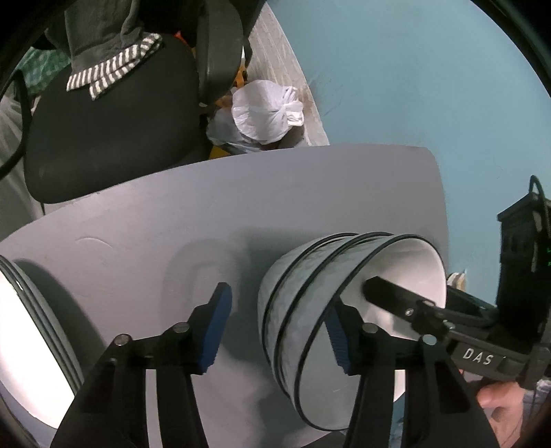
Relative to the camera, the spot at pixel (316, 200) sits at a depth of 18.1 centimetres.
Ranking the spot at pixel (235, 61) and the spot at pixel (324, 95) by depth, the farther comes out as the spot at pixel (324, 95).
The spot at pixel (311, 59) lies at roughly 43.5 centimetres from the camera.
